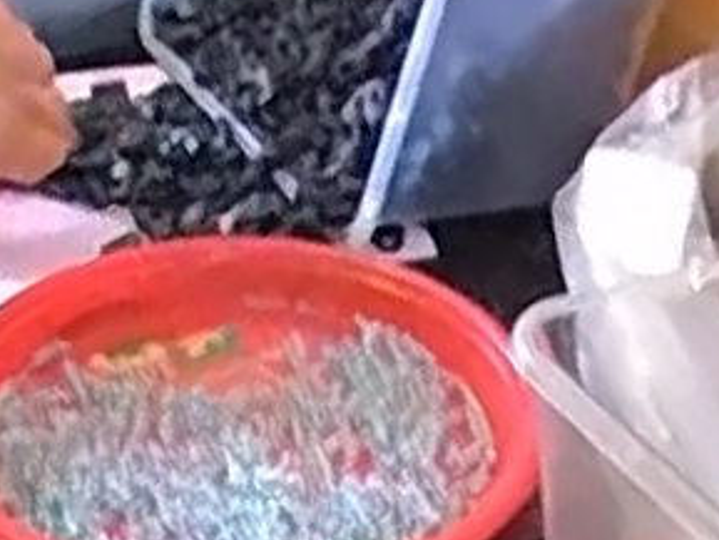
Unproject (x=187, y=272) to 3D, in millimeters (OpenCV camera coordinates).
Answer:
(-78, 1, 741)

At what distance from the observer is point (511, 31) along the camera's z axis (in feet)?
2.61

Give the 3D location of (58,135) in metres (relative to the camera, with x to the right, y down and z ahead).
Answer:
(-0.141, -0.063, 0.761)

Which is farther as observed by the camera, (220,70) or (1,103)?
(220,70)

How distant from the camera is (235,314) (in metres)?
0.75

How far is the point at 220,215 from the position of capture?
83.1 centimetres

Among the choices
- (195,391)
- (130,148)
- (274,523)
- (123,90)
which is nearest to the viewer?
(274,523)

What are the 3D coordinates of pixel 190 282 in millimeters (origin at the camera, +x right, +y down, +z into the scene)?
(-77, 6, 741)

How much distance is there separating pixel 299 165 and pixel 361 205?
0.218ft

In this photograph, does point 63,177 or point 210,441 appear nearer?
point 210,441

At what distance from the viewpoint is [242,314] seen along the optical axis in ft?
2.46

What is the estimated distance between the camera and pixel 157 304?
0.74m

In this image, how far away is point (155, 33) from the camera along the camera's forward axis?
1008mm

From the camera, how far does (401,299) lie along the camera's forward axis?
2.503 feet

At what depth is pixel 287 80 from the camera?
0.89 meters

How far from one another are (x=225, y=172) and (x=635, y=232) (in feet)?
0.78

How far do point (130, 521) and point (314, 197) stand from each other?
0.23 metres

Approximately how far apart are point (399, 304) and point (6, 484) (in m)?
0.22

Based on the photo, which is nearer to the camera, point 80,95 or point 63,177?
point 63,177

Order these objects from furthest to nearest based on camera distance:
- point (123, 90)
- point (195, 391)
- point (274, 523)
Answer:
point (123, 90), point (195, 391), point (274, 523)

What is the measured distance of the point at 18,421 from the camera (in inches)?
26.00

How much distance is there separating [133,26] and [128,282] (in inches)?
12.24

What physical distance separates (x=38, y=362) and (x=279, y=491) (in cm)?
14.0
